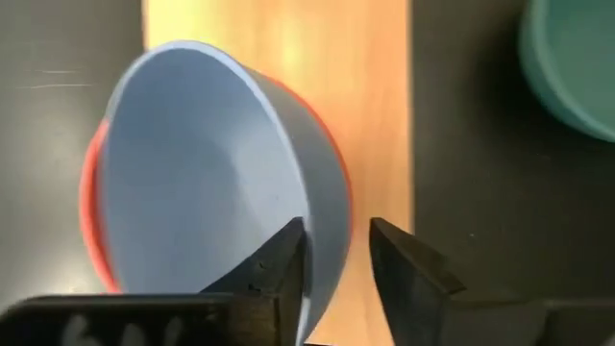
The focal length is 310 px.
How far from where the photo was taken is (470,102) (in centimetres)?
24.2

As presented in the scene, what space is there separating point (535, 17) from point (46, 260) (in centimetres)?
46.8

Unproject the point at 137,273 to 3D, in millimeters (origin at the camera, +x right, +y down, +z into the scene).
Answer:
(-97, 55, 173)

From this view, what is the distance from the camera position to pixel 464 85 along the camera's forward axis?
0.792 feet

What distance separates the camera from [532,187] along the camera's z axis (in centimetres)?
23.8

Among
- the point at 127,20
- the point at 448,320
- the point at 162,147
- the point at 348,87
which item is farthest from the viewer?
the point at 127,20

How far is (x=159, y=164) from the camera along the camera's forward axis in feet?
0.623

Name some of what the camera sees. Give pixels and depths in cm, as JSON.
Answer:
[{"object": "tilted grey-blue bowl", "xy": [192, 183], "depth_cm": 20.3}]

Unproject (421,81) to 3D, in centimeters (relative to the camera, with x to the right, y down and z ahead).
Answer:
(8.8, -7.5, 24.7)

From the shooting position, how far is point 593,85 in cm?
21.6

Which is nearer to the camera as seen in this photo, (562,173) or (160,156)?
(160,156)

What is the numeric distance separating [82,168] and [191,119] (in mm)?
210

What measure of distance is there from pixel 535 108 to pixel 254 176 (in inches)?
8.51

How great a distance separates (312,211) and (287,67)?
153 millimetres

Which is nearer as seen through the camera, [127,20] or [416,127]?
[416,127]

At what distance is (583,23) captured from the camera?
216 mm

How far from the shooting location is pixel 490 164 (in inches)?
9.52

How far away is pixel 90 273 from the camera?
0.317 meters
